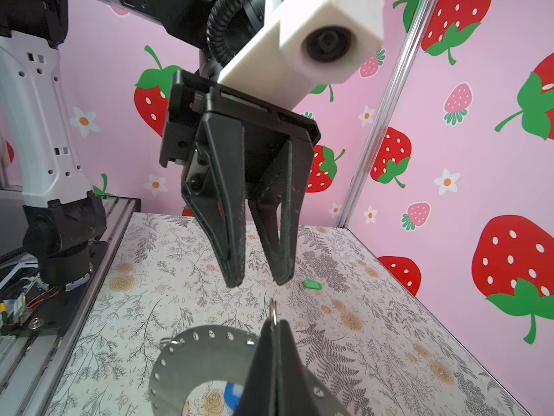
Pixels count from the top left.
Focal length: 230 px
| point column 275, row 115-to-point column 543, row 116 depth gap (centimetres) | 30.4 |
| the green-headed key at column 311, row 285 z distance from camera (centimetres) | 56.0 |
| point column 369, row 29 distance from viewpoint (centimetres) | 8.2 |
